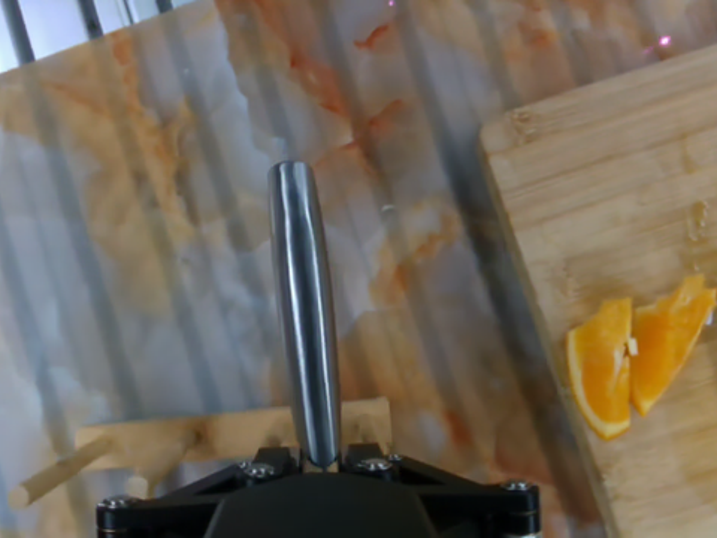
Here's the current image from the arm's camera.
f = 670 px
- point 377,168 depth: 36.5 cm
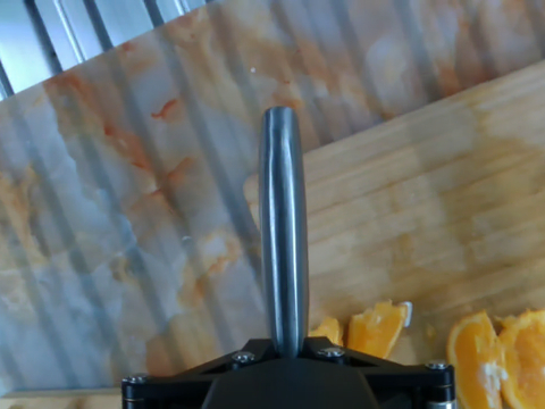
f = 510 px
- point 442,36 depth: 34.9 cm
